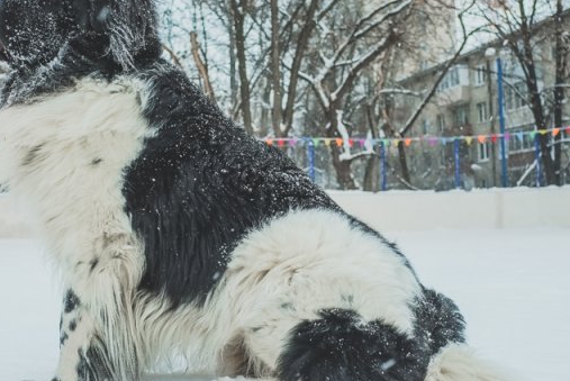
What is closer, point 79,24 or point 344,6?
point 79,24

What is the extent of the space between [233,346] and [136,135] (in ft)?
2.75

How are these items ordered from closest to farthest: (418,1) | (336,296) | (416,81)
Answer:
(336,296) → (418,1) → (416,81)

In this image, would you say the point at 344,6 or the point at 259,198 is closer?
the point at 259,198

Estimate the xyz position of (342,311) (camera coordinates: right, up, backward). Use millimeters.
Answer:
(169, -364, -1888)

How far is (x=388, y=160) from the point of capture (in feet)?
75.8

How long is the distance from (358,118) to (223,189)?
2976 cm

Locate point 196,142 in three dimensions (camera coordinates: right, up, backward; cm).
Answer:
(-32, 18, -222)

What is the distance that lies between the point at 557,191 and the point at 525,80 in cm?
714

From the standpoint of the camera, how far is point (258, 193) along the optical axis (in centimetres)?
215

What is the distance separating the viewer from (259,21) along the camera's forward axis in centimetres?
1858

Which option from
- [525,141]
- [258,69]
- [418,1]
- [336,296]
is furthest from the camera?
[525,141]

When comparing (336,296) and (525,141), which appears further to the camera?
(525,141)

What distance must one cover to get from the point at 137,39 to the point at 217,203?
33.0 inches

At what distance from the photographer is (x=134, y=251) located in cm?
214

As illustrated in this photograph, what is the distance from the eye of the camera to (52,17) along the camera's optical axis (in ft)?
8.08

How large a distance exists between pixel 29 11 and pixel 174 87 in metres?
0.73

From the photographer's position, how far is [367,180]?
77.0 feet

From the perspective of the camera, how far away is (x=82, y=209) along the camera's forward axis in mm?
2155

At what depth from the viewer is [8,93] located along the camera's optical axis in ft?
8.41

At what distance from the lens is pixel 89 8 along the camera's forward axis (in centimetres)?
247

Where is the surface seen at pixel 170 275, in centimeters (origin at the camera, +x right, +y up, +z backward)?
(-40, -30, -215)

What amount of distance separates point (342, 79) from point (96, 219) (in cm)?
2220
